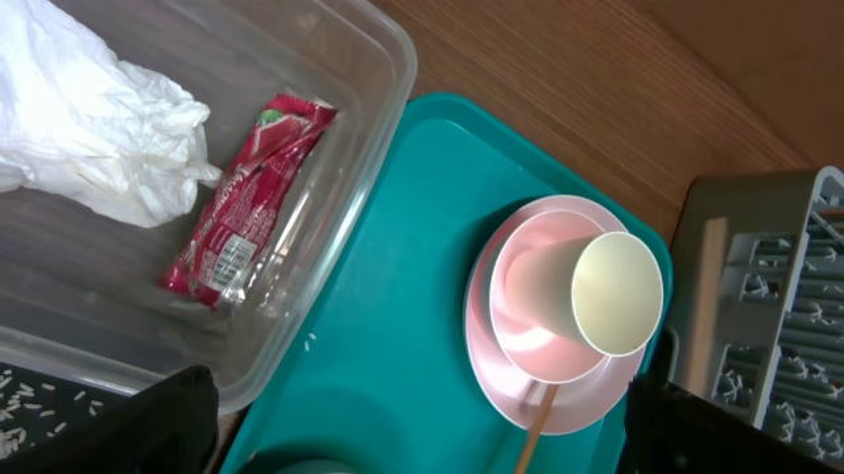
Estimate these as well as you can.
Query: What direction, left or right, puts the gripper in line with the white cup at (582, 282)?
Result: Right for the white cup at (582, 282).
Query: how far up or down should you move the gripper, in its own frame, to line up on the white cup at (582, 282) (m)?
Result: The up/down offset of the white cup at (582, 282) from the tool axis, in gripper coordinates, is 0.062 m down.
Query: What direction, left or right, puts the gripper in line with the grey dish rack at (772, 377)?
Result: Right for the grey dish rack at (772, 377).
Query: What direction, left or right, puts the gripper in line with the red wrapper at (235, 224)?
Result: Left for the red wrapper at (235, 224).
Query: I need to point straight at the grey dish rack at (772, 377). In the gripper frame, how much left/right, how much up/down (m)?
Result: Move the gripper 0.256 m to the right and 0.156 m down.
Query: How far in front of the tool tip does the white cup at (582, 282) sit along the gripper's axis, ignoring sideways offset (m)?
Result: 0.144 m ahead.
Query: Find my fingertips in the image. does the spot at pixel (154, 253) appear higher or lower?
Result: In the image, the spot at pixel (154, 253) appears higher than the fingertips.
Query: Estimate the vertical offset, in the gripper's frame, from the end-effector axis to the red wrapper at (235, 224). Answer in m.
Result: For the arm to point straight at the red wrapper at (235, 224), its up/down shift in the end effector's frame is 0.027 m down.
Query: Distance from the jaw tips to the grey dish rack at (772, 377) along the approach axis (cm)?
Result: Looks like 16.5 cm.
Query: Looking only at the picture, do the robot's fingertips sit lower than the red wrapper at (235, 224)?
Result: Yes.
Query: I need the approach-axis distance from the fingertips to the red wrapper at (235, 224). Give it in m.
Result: Looks like 0.150 m.
